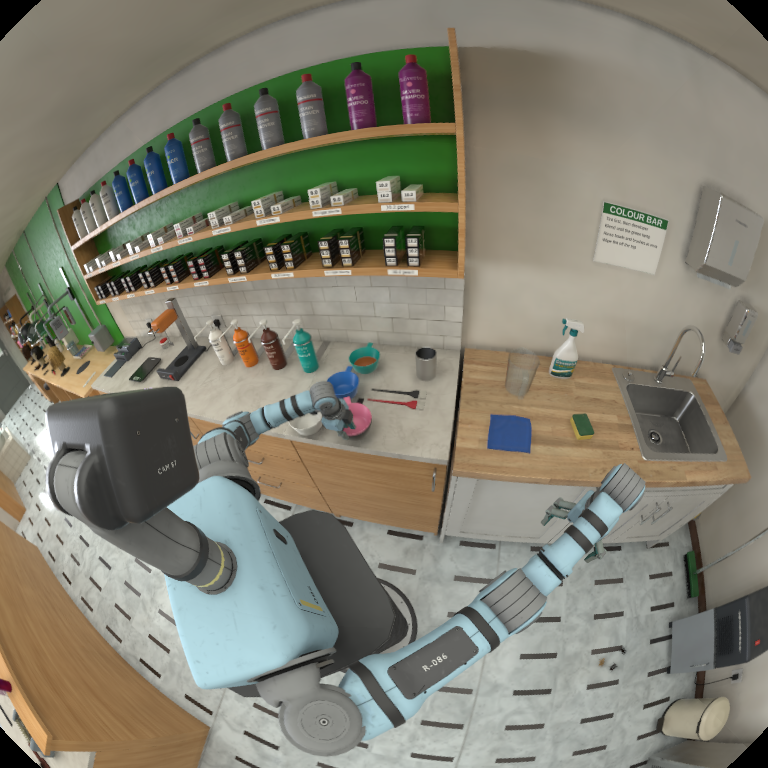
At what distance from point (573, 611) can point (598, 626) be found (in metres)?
0.197

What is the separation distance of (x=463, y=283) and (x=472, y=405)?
0.465 m

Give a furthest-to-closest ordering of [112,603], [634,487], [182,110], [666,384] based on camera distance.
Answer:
[112,603], [666,384], [182,110], [634,487]

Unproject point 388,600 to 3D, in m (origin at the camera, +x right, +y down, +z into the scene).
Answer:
(0.008, 0.374, 0.446)

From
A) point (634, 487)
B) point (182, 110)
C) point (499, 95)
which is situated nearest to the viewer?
point (634, 487)

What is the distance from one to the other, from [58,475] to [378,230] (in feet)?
3.784

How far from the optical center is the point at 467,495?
110.0cm

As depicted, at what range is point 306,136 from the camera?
738 millimetres

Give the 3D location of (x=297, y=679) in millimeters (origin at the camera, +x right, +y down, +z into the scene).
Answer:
(-88, 301, 205)

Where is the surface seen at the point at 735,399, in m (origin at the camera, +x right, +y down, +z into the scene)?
(2.144, 0.095, 1.003)

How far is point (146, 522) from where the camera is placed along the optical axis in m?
0.185

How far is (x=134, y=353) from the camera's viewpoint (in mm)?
1706

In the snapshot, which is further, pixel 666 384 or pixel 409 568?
pixel 409 568

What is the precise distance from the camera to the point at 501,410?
106.8cm

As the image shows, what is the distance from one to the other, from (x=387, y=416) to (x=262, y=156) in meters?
1.008

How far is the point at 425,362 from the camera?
1162 mm

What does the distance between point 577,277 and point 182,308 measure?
206.1 cm

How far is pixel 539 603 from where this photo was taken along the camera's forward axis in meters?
0.301

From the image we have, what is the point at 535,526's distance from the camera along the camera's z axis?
1.215 metres

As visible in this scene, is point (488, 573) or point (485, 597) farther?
point (488, 573)

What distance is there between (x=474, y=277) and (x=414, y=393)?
50.9 centimetres

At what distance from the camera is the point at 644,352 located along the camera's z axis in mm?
1084

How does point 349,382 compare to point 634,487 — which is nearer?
point 634,487
